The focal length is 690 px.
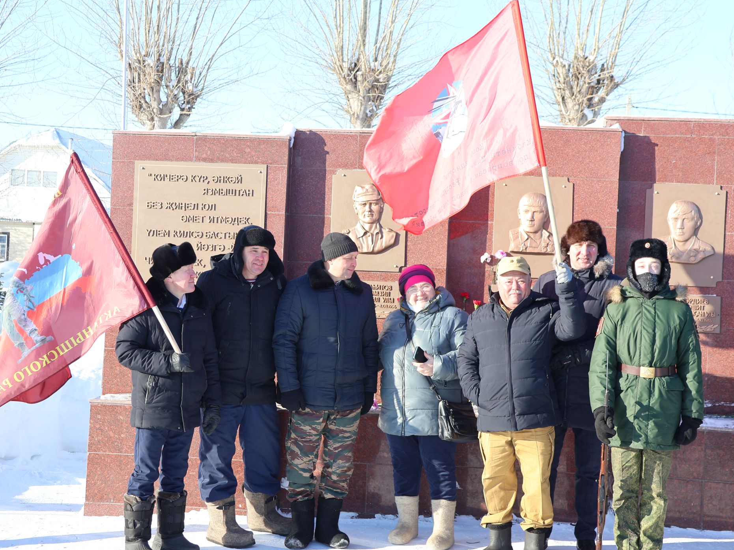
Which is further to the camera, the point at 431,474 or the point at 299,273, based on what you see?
the point at 299,273

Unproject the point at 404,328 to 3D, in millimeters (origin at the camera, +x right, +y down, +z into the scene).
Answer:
(245, 355, 4563)

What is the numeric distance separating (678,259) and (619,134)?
110 cm

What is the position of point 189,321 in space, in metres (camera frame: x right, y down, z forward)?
(-1.05, 0.27, 4.10)

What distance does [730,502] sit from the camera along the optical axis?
492 cm

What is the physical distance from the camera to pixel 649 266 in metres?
3.80

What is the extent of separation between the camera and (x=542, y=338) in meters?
3.98

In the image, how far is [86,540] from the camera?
4.47 metres

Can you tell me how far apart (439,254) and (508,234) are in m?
0.58

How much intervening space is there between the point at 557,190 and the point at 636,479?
253 centimetres

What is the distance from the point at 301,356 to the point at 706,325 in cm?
331

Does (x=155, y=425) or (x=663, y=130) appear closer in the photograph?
(x=155, y=425)

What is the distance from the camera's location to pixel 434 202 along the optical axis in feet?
13.7

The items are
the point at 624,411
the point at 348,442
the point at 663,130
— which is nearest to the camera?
the point at 624,411

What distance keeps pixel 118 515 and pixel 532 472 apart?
9.99 ft

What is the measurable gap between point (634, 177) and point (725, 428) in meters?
2.05

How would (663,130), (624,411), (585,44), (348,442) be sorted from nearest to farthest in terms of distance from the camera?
(624,411) < (348,442) < (663,130) < (585,44)

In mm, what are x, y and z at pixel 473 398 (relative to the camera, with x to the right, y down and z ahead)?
(629, 729, 4067)

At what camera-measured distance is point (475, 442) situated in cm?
509

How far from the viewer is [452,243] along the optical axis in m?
5.72

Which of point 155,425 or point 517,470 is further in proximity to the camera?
point 517,470

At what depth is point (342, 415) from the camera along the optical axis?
14.5 feet

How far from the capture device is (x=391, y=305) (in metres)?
5.65
